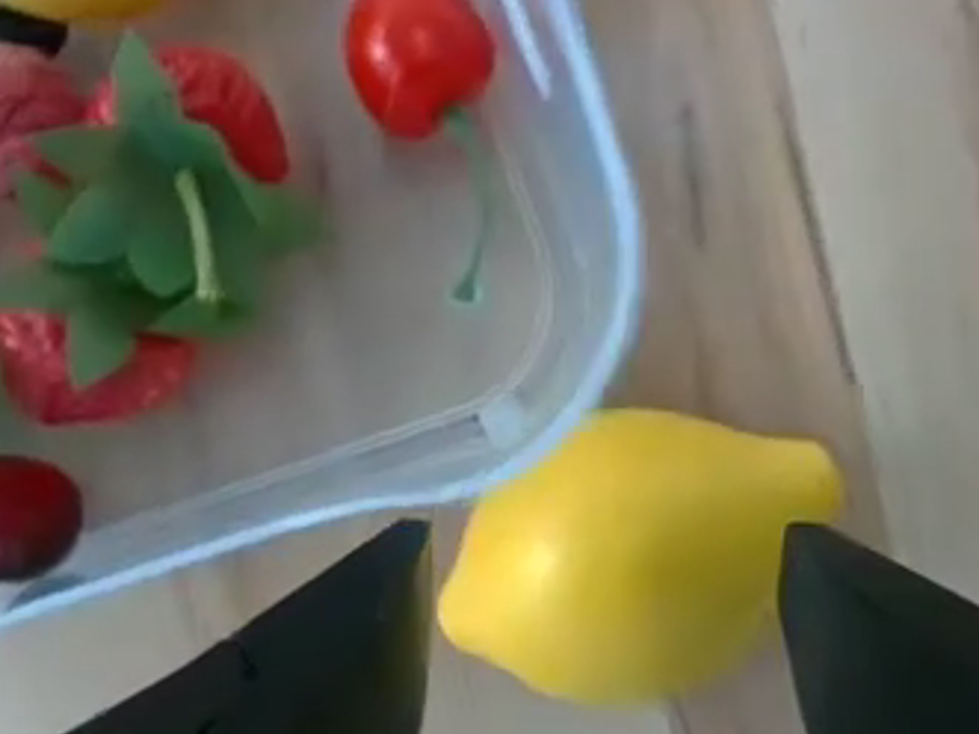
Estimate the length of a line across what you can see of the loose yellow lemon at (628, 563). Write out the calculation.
Real span ≈ 4.5 cm
Endpoints: (555, 698), (705, 422)
Apparent span = √((705 − 555)² + (698 − 422)²) = 314 px
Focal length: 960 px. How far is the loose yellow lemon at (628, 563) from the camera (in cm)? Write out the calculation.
Depth = focal length × real span / apparent span = 960 × 4.5 / 314 = 13.8 cm
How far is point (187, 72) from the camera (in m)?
0.145
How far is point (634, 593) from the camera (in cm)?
13.1
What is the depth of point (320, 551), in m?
0.164
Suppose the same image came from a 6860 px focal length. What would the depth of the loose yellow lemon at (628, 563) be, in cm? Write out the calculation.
Depth = focal length × real span / apparent span = 6860 × 4.5 / 314 = 98.3 cm
